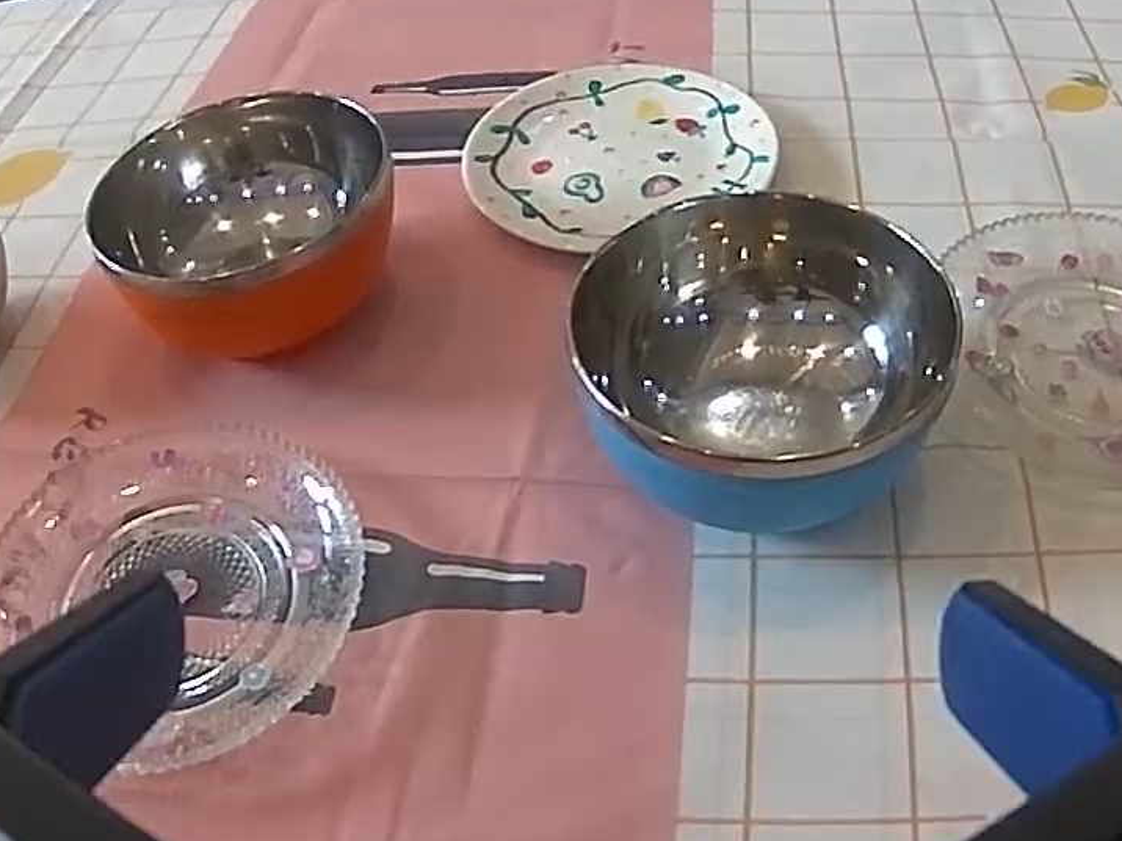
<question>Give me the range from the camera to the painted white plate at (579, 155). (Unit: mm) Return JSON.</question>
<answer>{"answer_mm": 560}</answer>
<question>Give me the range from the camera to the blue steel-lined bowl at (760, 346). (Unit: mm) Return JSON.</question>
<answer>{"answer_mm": 403}</answer>
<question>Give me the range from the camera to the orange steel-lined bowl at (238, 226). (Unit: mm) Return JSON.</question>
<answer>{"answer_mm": 486}</answer>
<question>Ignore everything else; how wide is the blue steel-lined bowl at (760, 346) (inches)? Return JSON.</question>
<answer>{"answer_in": 4.8}</answer>
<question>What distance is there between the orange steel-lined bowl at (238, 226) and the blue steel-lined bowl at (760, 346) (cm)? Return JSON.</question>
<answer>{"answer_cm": 22.7}</answer>
